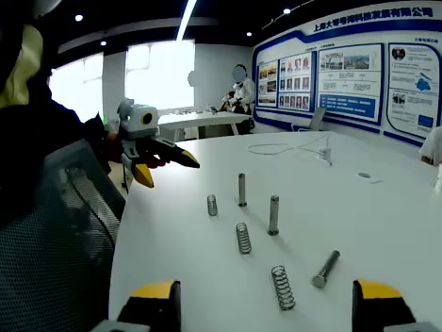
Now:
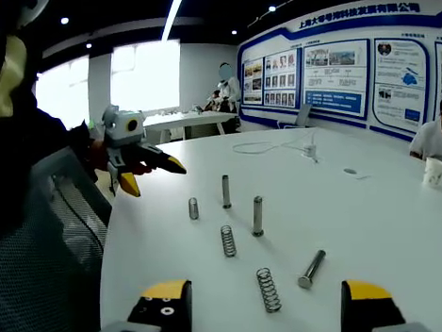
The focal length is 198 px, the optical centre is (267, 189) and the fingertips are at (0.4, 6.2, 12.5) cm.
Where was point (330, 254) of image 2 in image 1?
[343, 254]
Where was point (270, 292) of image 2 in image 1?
[284, 290]
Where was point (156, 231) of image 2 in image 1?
[171, 226]
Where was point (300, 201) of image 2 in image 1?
[314, 202]
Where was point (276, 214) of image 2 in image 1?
[290, 214]
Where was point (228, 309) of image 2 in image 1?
[241, 306]
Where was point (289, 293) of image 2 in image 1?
[302, 292]
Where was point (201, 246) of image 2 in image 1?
[215, 243]
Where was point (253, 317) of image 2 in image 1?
[265, 315]
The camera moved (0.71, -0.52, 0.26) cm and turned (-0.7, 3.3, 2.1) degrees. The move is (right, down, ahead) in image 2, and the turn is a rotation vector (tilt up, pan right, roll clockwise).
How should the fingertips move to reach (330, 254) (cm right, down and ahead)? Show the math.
Same point in image 1: (343, 254)
Lens distortion: too large to triangulate
Depth: about 24.5 cm
Right of the camera: about 8.3 cm
Down from the camera: about 8.6 cm
From the fingertips = (right, down, depth) - fingertips = (8.3, 8.6, 24.5) - (0.4, 6.2, 12.5) = (7.9, 2.4, 12.0) cm
Between the fingers? no
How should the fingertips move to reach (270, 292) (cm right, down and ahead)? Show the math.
Same point in image 1: (284, 290)
Lens distortion: too large to triangulate
Depth: about 18.9 cm
Right of the camera: about 0.2 cm
Down from the camera: about 10.9 cm
From the fingertips = (right, down, depth) - fingertips = (0.2, 10.9, 18.9) - (0.4, 6.2, 12.5) = (-0.2, 4.7, 6.4) cm
Between the fingers? no
